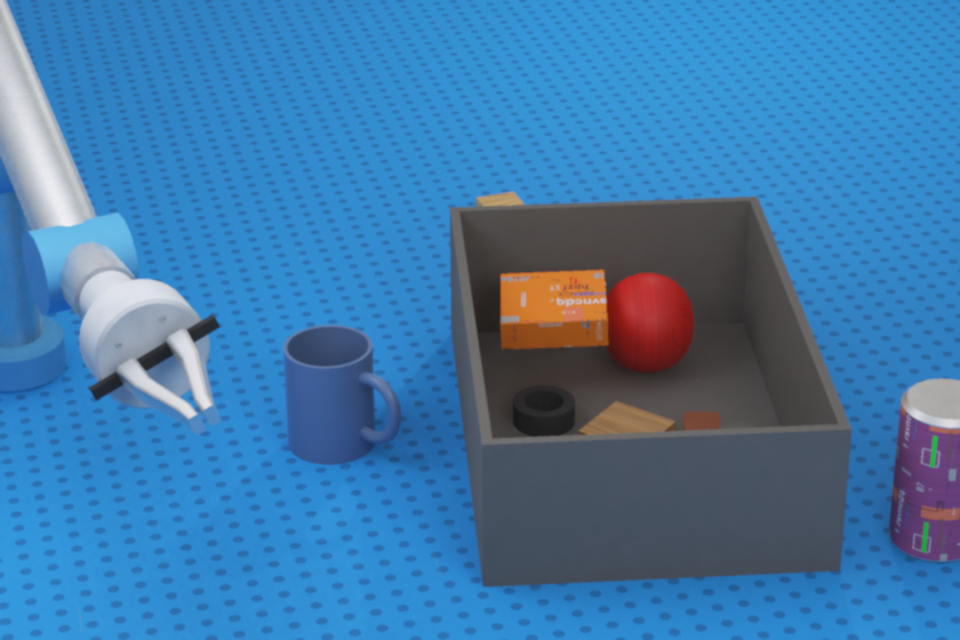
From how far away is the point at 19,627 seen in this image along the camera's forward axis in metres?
1.644

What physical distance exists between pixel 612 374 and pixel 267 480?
31.6cm

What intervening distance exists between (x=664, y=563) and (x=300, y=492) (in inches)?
11.63

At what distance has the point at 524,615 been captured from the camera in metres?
1.653

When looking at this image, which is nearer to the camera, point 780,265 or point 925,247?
point 780,265

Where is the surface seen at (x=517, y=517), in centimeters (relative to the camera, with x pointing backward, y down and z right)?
(-165.8, 14.0, 2.7)

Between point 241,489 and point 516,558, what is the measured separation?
24.8 cm

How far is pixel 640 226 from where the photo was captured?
1.972 meters

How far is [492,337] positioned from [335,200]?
1.038 ft

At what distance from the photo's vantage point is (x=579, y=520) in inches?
65.45

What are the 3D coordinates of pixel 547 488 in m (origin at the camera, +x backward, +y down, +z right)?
(-1.648, 0.119, 0.047)

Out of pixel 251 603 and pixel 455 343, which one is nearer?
pixel 251 603

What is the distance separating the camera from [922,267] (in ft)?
6.956

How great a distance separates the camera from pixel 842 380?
1.942m

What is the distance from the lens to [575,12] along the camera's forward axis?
8.809 ft

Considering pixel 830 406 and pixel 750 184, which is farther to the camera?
pixel 750 184

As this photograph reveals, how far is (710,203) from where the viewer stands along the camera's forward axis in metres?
1.967
